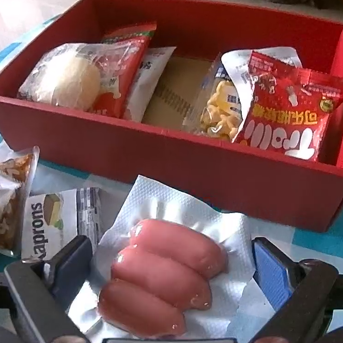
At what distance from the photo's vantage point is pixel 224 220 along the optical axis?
13.9cm

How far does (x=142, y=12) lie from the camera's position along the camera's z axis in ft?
1.10

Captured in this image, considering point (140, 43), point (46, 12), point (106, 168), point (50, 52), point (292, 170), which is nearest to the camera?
point (292, 170)

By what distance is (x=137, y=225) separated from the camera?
0.456 ft

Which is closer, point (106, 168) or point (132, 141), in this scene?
point (132, 141)

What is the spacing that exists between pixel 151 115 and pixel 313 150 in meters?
0.15

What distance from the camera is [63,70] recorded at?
0.25 meters

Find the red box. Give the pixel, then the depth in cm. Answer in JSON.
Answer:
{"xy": [189, 165], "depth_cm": 21.5}

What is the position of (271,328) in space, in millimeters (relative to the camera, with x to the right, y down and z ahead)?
(20, 32, 63)

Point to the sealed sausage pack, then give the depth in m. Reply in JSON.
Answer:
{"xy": [166, 272], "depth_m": 0.120}

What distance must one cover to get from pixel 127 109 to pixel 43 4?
1098mm

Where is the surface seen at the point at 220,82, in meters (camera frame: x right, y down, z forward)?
(0.041, -0.074, 0.278)

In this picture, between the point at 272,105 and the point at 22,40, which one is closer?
the point at 272,105

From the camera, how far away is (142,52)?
30.6cm

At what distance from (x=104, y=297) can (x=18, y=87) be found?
23.2 centimetres

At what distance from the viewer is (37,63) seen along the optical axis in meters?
0.30

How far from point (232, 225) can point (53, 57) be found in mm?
216

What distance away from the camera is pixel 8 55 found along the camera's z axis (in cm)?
40.3

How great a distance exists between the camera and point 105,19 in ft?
1.17
